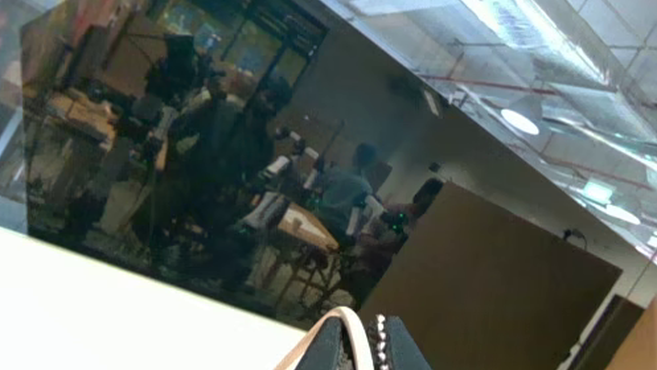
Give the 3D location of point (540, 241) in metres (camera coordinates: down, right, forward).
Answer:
(0.113, 0.425, 0.828)

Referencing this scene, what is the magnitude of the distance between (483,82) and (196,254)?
0.570 m

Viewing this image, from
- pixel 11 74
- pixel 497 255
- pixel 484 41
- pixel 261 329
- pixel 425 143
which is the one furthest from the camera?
pixel 497 255

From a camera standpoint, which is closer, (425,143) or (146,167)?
(146,167)

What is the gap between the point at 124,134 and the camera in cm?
54.2

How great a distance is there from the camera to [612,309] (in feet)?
3.106

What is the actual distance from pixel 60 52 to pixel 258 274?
373 millimetres

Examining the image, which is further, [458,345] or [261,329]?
[458,345]

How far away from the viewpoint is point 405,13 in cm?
69.4

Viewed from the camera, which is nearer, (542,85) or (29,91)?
(29,91)

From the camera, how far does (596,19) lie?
2.852ft

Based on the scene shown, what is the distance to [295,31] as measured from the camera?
0.582 m

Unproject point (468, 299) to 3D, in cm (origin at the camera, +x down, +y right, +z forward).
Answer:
(22.0, 27.0, 80.4)

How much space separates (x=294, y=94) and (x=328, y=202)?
0.170 meters

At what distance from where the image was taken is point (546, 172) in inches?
33.21

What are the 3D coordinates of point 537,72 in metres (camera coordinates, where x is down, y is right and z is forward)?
(-0.225, 0.415, 0.821)

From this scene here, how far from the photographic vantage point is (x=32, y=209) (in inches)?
20.95

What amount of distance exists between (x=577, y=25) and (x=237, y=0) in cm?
69.8

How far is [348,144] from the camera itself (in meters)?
0.648

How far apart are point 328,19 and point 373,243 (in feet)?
1.153

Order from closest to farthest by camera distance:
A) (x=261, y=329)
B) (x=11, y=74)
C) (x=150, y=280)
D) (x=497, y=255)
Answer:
(x=11, y=74) → (x=150, y=280) → (x=261, y=329) → (x=497, y=255)

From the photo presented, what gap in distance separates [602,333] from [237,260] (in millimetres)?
856

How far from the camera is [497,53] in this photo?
2.501ft
